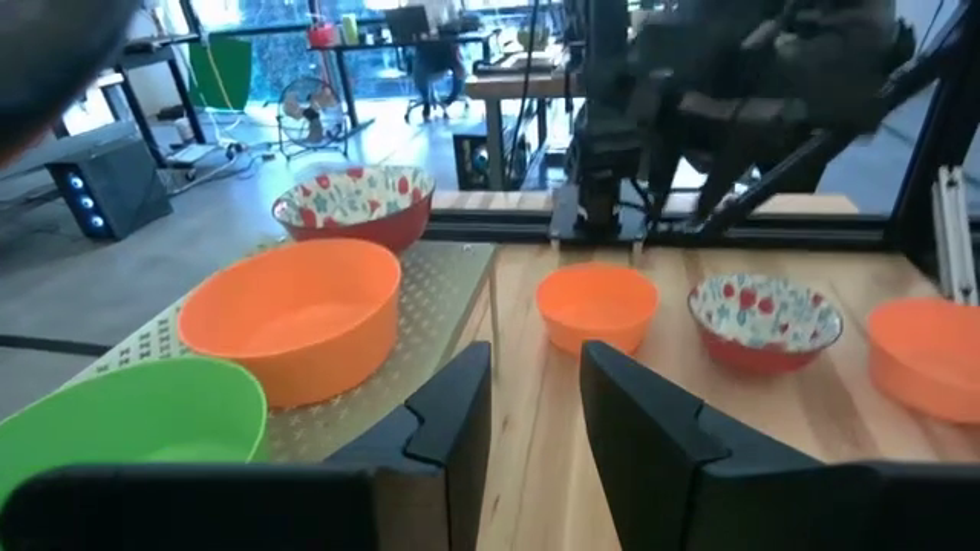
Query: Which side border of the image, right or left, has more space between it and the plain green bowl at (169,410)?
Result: Right
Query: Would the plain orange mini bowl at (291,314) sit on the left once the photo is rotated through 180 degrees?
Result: No
